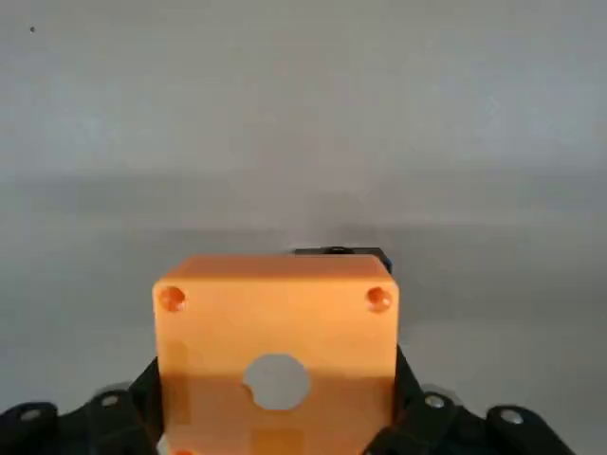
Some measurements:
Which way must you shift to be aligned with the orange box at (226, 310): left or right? left
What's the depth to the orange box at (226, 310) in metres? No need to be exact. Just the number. 0.11
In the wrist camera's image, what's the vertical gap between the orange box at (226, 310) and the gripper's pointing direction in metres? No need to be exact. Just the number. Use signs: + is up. +0.03
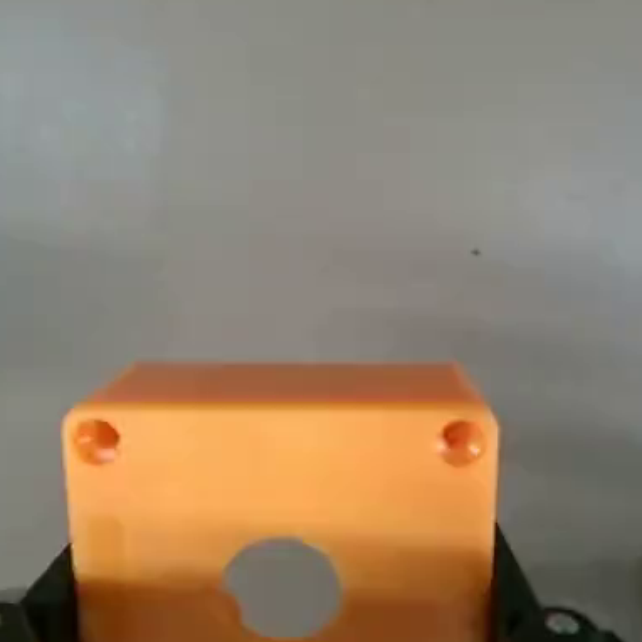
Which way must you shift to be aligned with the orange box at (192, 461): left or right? left
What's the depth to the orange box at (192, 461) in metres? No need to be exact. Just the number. 0.11
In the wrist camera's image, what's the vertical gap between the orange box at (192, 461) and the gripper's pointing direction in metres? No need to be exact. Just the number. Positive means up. +0.03
